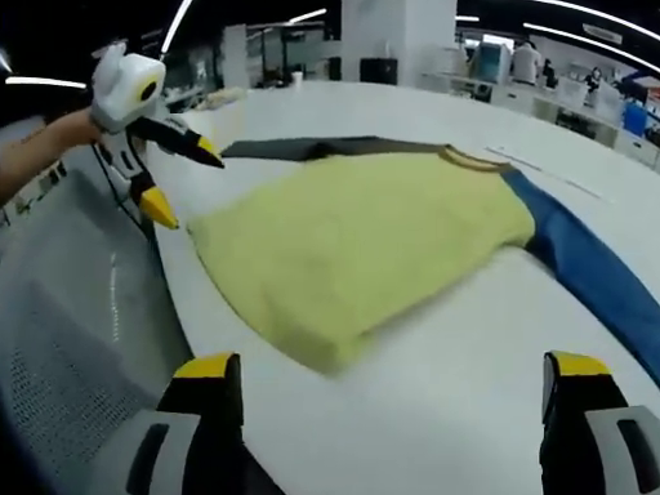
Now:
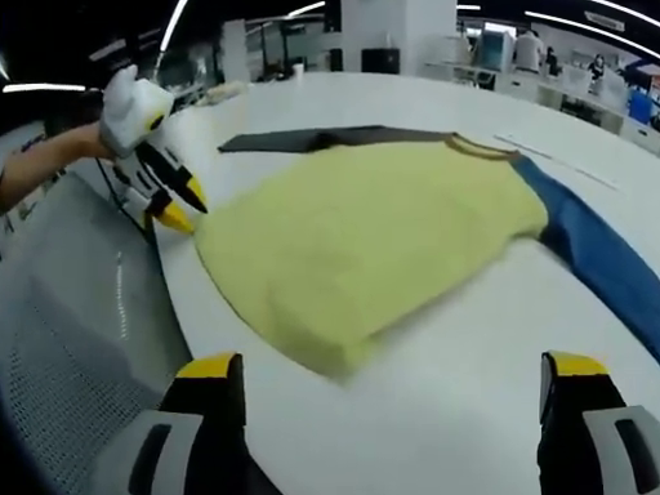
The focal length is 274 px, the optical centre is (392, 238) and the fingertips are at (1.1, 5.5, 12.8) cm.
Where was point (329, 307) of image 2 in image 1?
[324, 308]
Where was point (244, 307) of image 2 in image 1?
[243, 307]
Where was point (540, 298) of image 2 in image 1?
[525, 303]
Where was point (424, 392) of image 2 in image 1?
[414, 389]
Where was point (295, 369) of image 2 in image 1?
[293, 366]
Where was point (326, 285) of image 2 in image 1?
[322, 287]
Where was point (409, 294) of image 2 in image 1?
[400, 296]
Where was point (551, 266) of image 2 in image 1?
[536, 273]
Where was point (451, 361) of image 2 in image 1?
[440, 360]
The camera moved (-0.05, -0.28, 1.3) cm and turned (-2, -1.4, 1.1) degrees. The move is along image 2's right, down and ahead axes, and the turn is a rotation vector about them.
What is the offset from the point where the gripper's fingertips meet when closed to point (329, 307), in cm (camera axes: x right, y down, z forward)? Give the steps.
Same point in image 1: (324, 308)
Lens distortion: small
With the camera's turn undone = (324, 308) rotated by (2, 1.4, -1.1) degrees = (333, 299)
Shift in y = 299 - 307 = -8 px, too small to triangulate
Estimated depth ≈ 19.0 cm
Right of the camera ≈ -4.5 cm
Down from the camera ≈ 5.0 cm
From the fingertips = (right, down, depth) - fingertips = (-4.5, 5.0, 19.0) - (1.1, 5.5, 12.8) = (-5.6, -0.5, 6.2) cm
Between the fingers? no
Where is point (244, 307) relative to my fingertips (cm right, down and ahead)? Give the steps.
Same point in image 1: (243, 307)
Lens distortion: too large to triangulate
Estimated depth ≈ 18.6 cm
Right of the camera ≈ -11.5 cm
Down from the camera ≈ 5.4 cm
From the fingertips = (right, down, depth) - fingertips = (-11.5, 5.4, 18.6) - (1.1, 5.5, 12.8) = (-12.6, -0.1, 5.8) cm
Between the fingers? no
